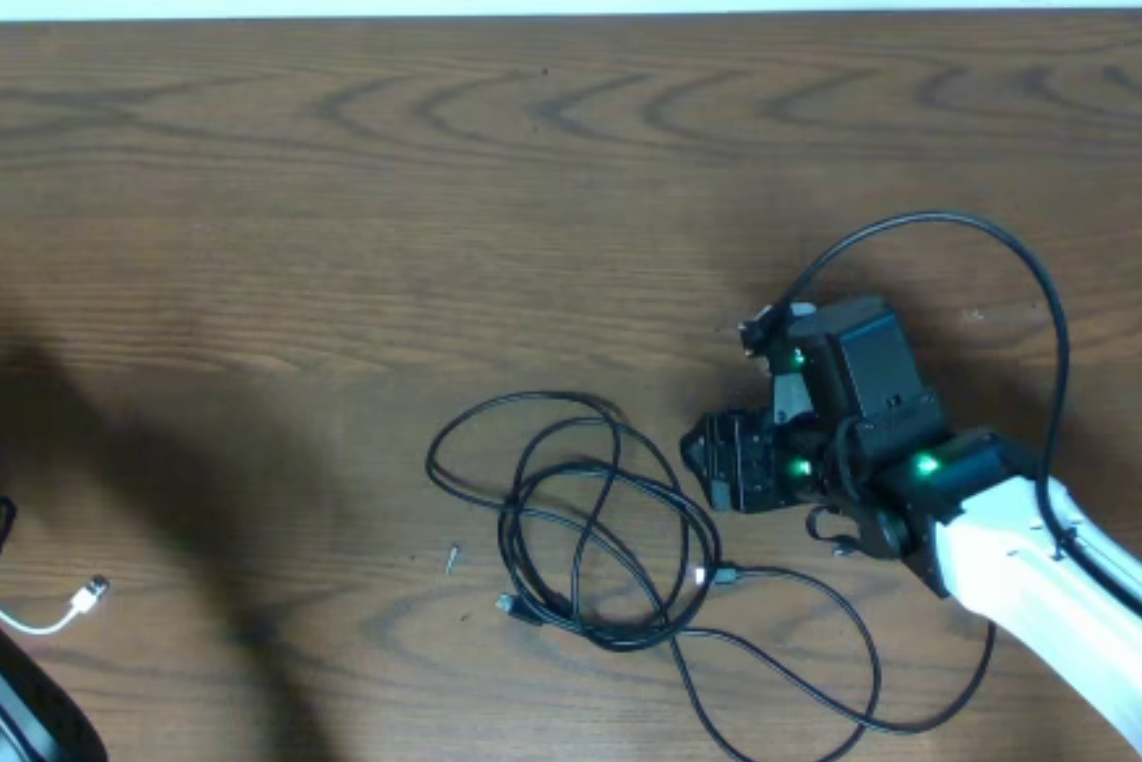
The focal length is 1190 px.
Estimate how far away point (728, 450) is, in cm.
77.6
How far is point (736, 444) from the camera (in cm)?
75.4
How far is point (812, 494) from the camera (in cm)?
73.5
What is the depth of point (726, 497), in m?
0.787
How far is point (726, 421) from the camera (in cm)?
76.3
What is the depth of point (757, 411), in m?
0.766
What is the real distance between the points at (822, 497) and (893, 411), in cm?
9.4
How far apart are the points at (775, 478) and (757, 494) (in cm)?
1.5
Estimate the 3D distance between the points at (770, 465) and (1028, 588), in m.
0.242
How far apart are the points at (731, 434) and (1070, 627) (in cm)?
28.1
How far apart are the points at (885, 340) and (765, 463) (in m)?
0.148
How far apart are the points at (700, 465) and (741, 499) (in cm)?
6.9
